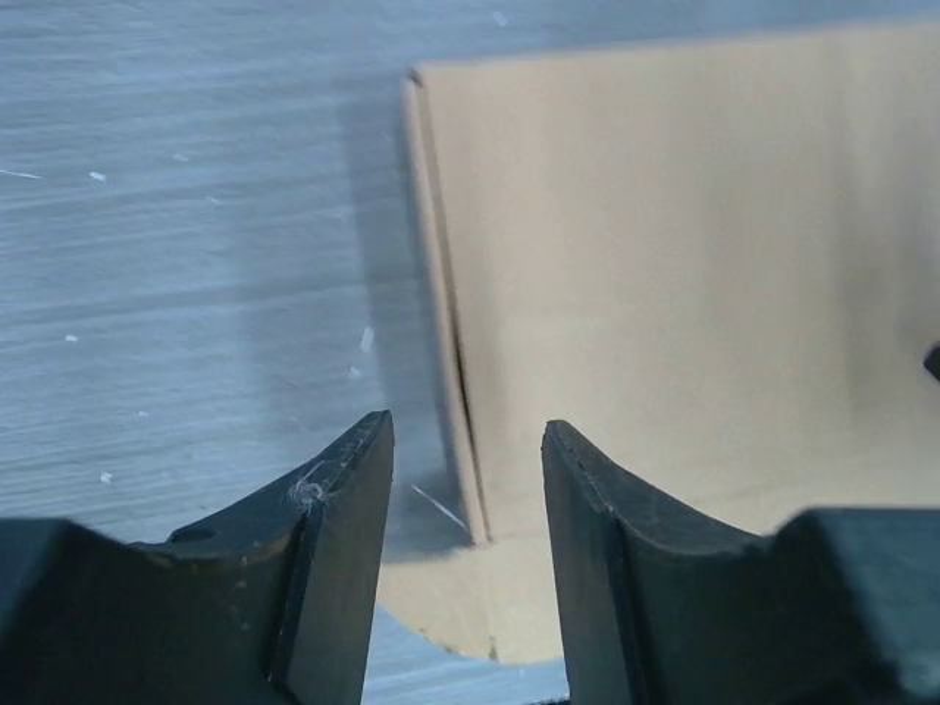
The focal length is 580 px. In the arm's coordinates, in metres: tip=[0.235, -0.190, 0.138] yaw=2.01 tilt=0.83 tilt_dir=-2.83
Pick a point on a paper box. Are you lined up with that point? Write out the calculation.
Paper box: at (691, 265)
Spot straight below the gripper: (429, 373)
Gap right in the picture ≈ 0.097 m
Gap up in the picture ≈ 0.048 m
Picture right, in the arm's axes = (cos(yaw), sin(yaw)) = (cos(2.01), sin(2.01)) = (-0.425, 0.905)
Picture up, in the arm's axes = (-sin(yaw), cos(yaw)) = (-0.905, -0.425)
Move = gap right × picture right + gap up × picture up = 0.097 × (-0.425, 0.905) + 0.048 × (-0.905, -0.425) = (-0.085, 0.067) m
Goal = tip + move = (0.235, -0.190) + (-0.085, 0.067) = (0.150, -0.123) m
Length of the move = √((-0.085)² + 0.067²) = 0.108 m
Lined up (within 0.02 m)? 0.108 ≥ 0.02, so no
